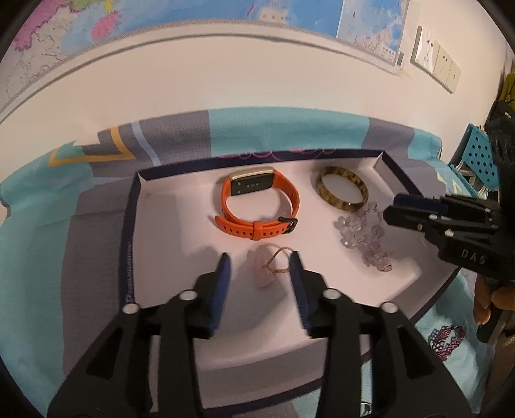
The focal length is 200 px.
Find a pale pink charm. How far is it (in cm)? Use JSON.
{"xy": [265, 276], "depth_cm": 13.6}
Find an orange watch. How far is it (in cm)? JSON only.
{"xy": [249, 180], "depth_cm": 17.2}
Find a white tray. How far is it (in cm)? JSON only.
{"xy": [260, 354], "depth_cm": 10.1}
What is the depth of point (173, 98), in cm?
18.9
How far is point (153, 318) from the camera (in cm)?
6.6
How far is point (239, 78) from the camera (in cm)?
19.6
